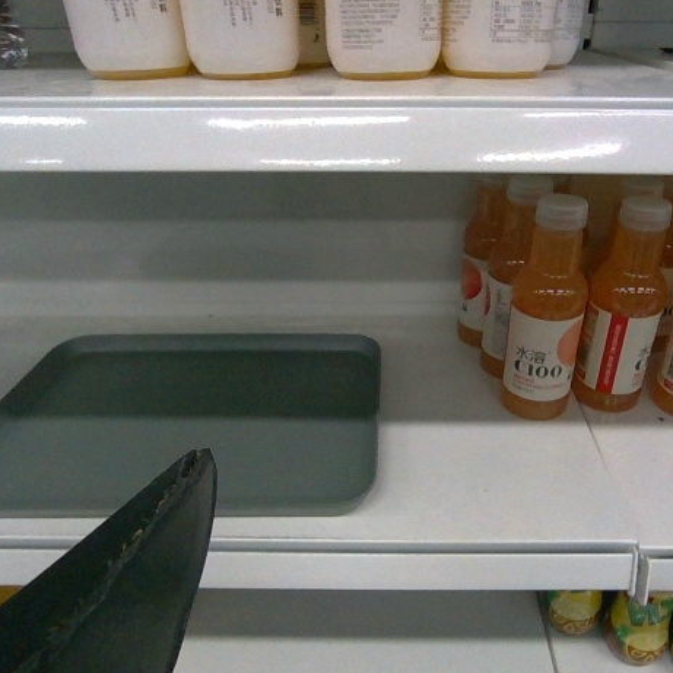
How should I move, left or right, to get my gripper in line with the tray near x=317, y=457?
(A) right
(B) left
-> B
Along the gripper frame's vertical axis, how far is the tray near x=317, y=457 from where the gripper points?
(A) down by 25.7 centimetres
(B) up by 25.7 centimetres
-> A
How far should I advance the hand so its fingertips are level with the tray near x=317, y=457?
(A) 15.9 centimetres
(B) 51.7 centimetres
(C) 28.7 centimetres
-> C
